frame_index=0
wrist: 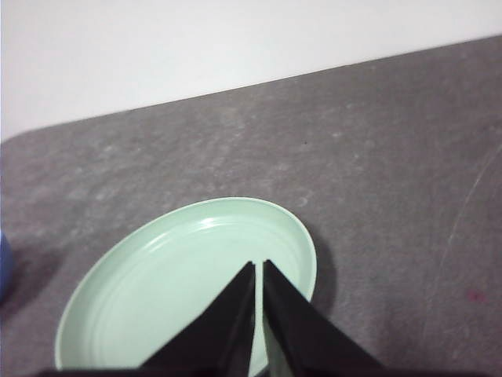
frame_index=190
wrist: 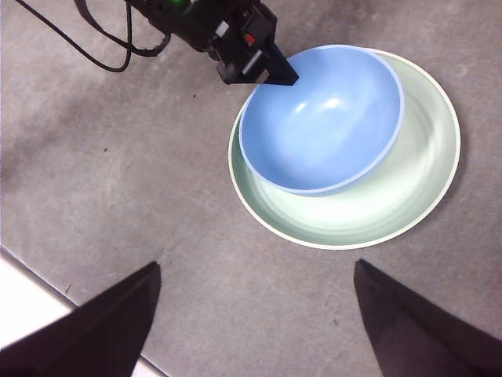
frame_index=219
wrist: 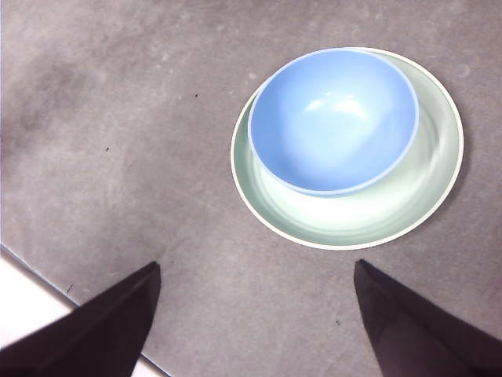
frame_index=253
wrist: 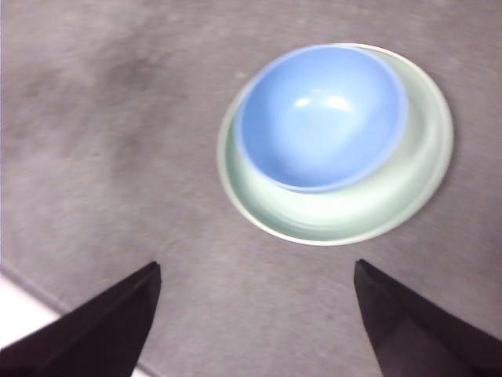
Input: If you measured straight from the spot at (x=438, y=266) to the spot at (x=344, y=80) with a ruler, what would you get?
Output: ~18.2 cm
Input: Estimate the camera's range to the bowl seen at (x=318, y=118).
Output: ~36.0 cm
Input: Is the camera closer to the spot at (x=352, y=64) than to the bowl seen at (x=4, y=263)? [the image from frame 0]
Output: no
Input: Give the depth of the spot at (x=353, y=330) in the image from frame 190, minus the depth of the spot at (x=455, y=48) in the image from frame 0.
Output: -31.6 cm
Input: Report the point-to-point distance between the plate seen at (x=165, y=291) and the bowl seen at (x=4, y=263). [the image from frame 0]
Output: ~17.3 cm
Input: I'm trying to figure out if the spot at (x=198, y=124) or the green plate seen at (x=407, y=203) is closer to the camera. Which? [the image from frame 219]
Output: the green plate seen at (x=407, y=203)
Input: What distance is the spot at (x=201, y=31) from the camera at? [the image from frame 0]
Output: ~69.2 cm
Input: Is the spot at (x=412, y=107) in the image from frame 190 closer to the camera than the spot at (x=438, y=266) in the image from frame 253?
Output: no
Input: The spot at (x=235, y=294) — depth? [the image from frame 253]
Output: ~31.6 cm
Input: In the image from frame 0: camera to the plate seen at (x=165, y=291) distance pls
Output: ~30.4 cm
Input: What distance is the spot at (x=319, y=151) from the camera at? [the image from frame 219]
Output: ~35.1 cm
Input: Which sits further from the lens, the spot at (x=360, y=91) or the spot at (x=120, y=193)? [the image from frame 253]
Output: the spot at (x=120, y=193)
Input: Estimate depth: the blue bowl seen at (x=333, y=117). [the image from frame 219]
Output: ~36.1 cm
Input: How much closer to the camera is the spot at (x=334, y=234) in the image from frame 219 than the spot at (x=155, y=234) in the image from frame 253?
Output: 5.3 cm
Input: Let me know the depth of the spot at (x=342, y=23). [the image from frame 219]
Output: ~40.0 cm
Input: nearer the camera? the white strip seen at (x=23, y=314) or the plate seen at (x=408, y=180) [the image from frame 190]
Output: the plate
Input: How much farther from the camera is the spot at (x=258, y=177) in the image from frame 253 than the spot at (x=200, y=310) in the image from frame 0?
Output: 7.4 cm
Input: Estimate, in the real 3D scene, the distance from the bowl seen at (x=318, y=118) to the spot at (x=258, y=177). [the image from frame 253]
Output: ~8.6 cm
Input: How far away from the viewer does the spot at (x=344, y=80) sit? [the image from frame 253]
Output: ~33.4 cm
